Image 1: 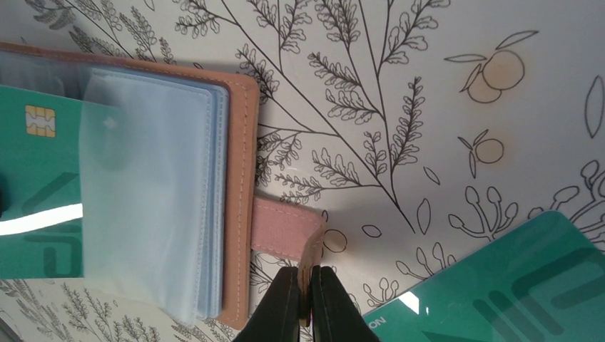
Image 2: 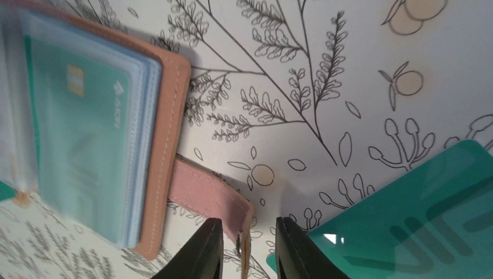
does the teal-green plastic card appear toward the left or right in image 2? Left.
